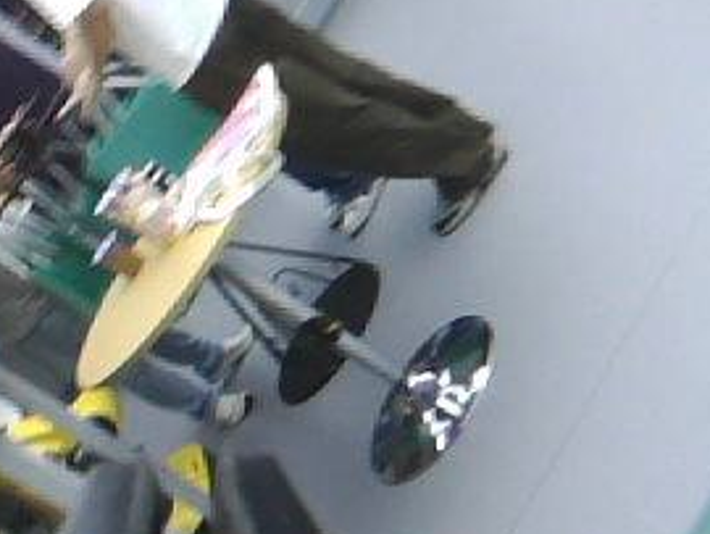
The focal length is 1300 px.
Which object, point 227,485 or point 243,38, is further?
point 243,38

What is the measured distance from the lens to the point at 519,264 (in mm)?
2836

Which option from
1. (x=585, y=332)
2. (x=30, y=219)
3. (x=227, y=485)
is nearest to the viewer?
(x=227, y=485)

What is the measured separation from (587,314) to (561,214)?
36.6 centimetres

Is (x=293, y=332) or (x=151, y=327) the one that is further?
(x=293, y=332)

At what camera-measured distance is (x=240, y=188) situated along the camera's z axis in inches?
100.31

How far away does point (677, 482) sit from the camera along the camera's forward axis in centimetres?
201.4

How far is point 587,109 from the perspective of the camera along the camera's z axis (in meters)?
2.972

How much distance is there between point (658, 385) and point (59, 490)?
96.1 cm

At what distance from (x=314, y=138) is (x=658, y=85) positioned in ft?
2.374

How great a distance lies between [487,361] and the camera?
273.3 cm

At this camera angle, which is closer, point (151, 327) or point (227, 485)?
point (227, 485)

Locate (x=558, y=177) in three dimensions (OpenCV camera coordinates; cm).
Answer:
(43.4, -19.5, 290.1)

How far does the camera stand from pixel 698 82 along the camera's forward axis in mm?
2598

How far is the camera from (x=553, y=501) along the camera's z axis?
2262mm

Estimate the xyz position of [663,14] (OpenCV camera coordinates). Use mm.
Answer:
(653, -544, 2901)

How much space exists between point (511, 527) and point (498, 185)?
1049 mm

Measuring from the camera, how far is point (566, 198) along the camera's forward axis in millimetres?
2809

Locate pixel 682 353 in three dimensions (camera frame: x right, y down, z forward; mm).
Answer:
(509, 135, 2170)

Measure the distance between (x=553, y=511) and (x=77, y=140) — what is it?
1.963 m

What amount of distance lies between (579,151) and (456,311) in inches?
17.31

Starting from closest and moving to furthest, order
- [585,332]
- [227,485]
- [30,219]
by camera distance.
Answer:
[227,485], [585,332], [30,219]

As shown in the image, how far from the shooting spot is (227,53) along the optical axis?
286.7 centimetres
